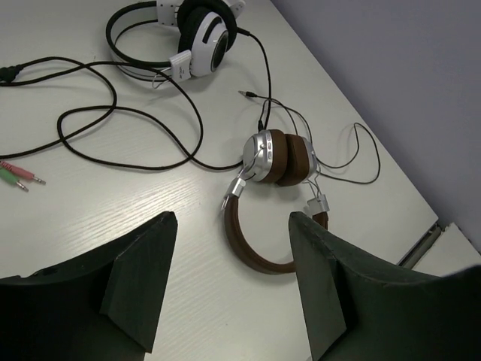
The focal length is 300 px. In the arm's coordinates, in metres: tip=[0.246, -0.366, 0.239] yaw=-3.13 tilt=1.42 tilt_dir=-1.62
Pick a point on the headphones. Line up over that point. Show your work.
Headphones: pixel (274, 162)
Going straight down, the gripper lands at: (163, 291)
Offset right in the picture ≈ 0.118 m
Offset up in the picture ≈ 0.165 m
Picture right, in the arm's axes = (cos(yaw), sin(yaw)) = (cos(-3.13), sin(-3.13)) = (-1.000, -0.012)
Picture up, in the arm's axes = (-sin(yaw), cos(yaw)) = (0.012, -1.000)
Move = offset right × picture right + offset up × picture up = 0.118 × (-1.000, -0.012) + 0.165 × (0.012, -1.000) = (-0.116, -0.166) m
Goal = tip + move = (0.246, -0.366) + (-0.116, -0.166) = (0.130, -0.532) m
Length of the move = √((-0.116)² + (-0.166)²) = 0.203 m
Already lined up (within 0.02 m)? 0.203 ≥ 0.02, so no
